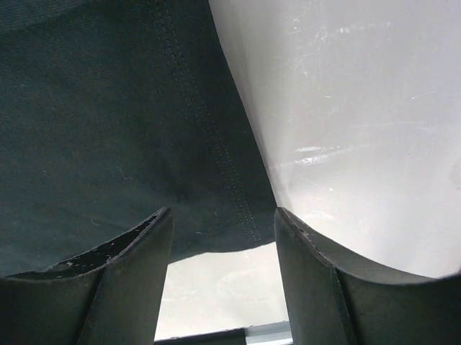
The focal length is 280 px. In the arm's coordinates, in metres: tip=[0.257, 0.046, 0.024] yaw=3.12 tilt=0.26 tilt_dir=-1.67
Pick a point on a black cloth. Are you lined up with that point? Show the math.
Black cloth: pixel (124, 122)
Going straight down, the gripper lands at: (223, 196)
Gap right in the image ≈ -0.046 m
Gap up in the image ≈ 0.046 m
Image right, in the arm's axes = (cos(yaw), sin(yaw)) = (cos(3.12), sin(3.12)) = (-1.000, 0.022)
Image up, in the arm's axes = (-sin(yaw), cos(yaw)) = (-0.022, -1.000)
Move = gap right × image right + gap up × image up = -0.046 × (-1.000, 0.022) + 0.046 × (-0.022, -1.000) = (0.045, -0.047) m
New position = tip + move = (0.257, 0.046) + (0.045, -0.047) = (0.302, -0.001) m
Length of the move = √(0.045² + (-0.047)²) = 0.065 m
Lined up (within 0.02 m)? 0.065 ≥ 0.02, so no
